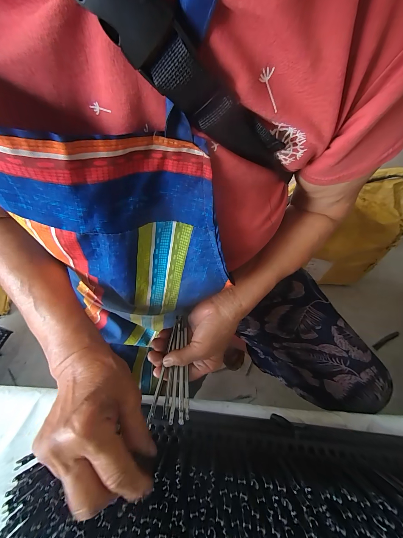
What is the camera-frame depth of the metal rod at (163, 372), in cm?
30.2
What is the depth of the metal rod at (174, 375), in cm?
30.6
